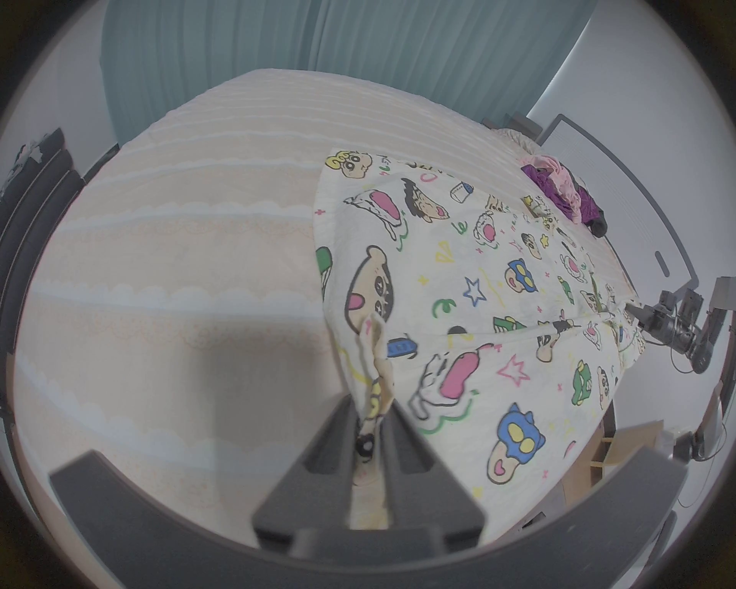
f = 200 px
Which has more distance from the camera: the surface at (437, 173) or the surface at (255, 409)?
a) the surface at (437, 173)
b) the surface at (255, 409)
a
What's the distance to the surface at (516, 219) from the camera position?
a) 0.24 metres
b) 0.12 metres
a
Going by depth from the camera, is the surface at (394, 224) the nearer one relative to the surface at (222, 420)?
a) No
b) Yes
a
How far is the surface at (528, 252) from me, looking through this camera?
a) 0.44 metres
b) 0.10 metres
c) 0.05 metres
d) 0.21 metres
d
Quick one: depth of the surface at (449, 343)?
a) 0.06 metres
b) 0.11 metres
b
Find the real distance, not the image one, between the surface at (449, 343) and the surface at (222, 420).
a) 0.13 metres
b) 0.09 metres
a
